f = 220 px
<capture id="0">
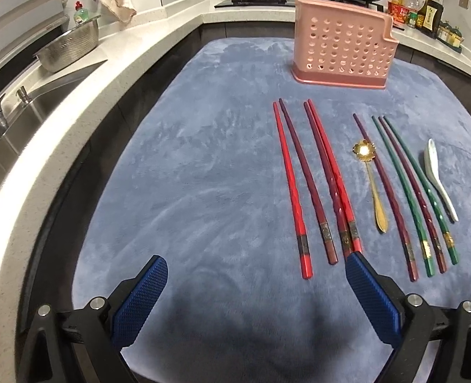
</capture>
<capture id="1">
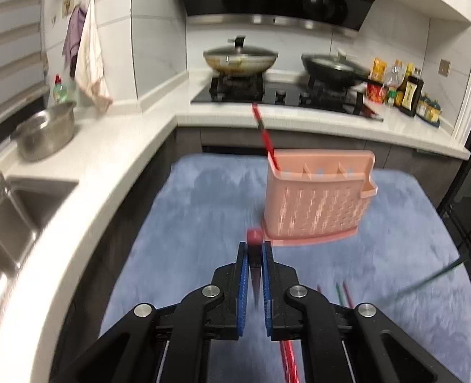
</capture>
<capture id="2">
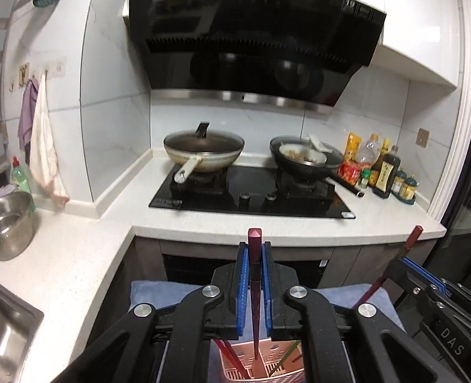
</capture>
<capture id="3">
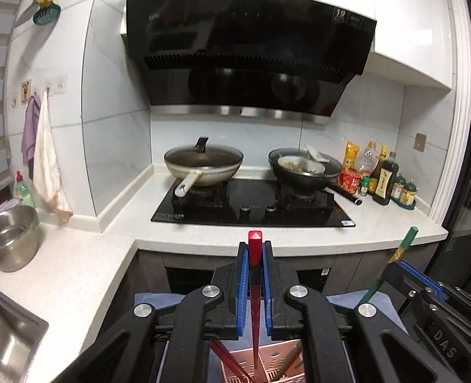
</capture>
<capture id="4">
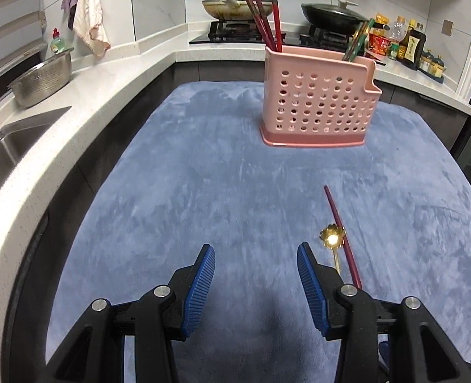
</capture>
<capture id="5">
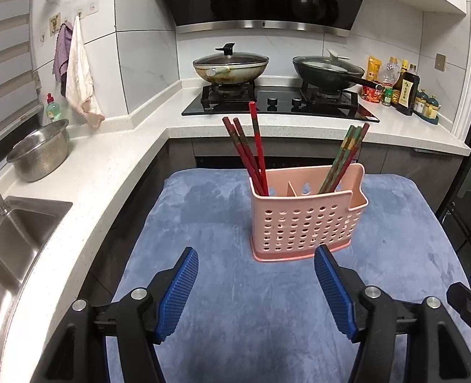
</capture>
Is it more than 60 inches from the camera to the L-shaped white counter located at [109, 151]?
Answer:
No
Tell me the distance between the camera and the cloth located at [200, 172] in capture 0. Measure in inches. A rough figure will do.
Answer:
Roughly 10 inches
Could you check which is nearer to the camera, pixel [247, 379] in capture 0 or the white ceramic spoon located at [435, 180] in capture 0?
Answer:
Pixel [247, 379] in capture 0
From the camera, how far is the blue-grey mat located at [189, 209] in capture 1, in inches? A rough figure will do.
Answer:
Roughly 17 inches
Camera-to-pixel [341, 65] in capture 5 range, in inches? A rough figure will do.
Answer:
Roughly 29 inches
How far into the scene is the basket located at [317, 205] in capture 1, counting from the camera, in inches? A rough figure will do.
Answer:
Roughly 12 inches
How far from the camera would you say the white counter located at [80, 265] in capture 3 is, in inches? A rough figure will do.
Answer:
Roughly 19 inches
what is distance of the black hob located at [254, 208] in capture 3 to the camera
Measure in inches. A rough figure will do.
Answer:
Roughly 34 inches
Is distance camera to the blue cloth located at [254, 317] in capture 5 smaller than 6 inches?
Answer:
No
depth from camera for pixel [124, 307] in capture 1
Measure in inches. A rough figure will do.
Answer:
Roughly 11 inches
